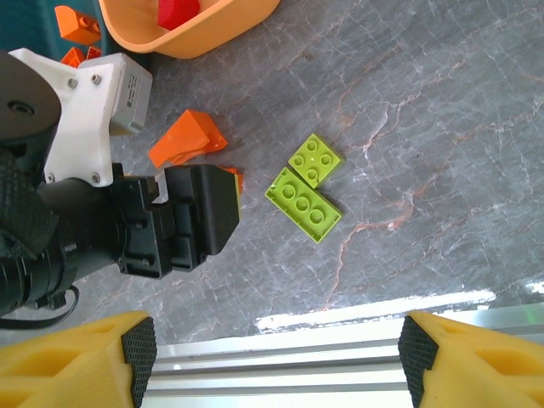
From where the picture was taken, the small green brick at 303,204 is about 28 cm away.
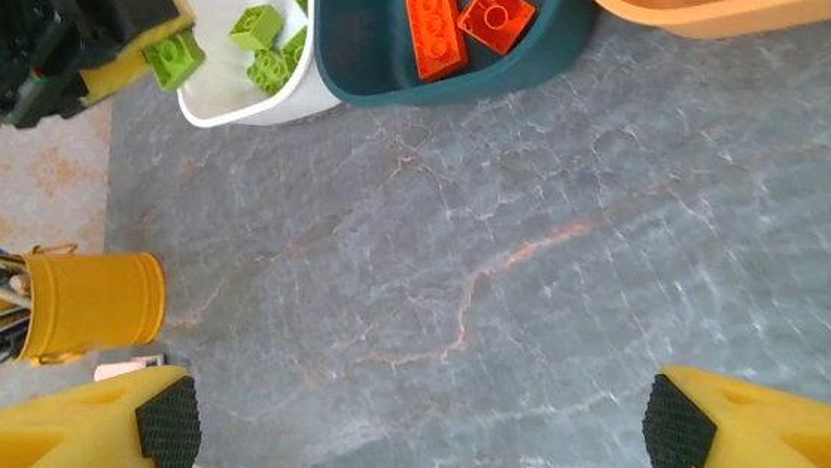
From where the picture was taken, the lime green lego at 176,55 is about 31 cm away.
